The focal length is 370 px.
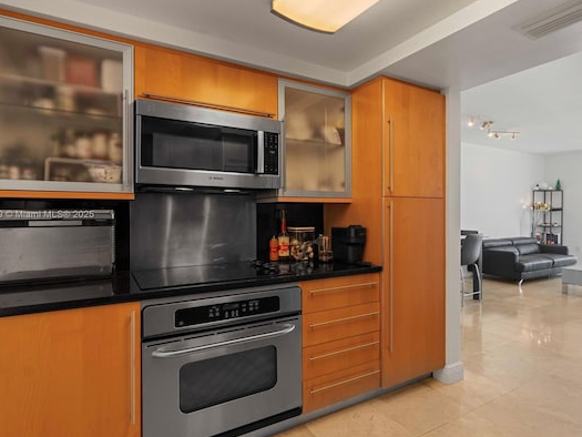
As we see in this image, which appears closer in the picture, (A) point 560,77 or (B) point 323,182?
(B) point 323,182

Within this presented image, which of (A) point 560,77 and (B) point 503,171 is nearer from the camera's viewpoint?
(A) point 560,77

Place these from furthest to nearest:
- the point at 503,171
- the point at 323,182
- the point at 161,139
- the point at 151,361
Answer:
the point at 503,171
the point at 323,182
the point at 161,139
the point at 151,361

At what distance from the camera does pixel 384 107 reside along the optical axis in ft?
7.88

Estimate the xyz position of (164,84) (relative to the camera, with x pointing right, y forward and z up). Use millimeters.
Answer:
(-702, 2088, 746)

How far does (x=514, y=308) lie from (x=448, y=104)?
3.35 metres

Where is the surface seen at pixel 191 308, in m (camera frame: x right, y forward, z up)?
(-0.48, 1.83, -0.44)

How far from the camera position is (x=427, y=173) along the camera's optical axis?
258 centimetres

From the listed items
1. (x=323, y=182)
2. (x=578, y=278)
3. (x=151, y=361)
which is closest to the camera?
(x=151, y=361)

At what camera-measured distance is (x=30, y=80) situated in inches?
71.8

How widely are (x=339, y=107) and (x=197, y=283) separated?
1.62 m

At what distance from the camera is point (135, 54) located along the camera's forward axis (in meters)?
2.02

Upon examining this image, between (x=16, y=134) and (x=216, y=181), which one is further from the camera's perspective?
(x=216, y=181)

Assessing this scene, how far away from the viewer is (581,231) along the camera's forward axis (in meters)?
7.82

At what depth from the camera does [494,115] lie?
493cm

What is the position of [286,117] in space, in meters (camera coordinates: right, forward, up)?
(-0.03, 2.48, 0.68)

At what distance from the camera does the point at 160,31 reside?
6.68ft

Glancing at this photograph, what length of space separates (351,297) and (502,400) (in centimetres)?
125

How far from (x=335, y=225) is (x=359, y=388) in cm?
115

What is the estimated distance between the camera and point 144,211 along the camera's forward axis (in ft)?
7.73

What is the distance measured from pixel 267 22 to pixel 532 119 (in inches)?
186

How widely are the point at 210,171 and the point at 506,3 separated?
1694 mm

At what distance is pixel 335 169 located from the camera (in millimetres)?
2669
